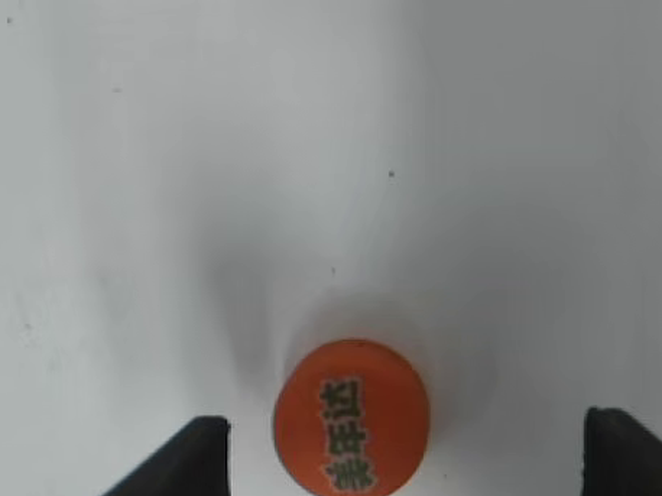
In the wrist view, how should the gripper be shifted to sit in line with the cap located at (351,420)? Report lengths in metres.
left: 0.010, up: 0.008

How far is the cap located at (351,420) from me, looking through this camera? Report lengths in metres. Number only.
0.121

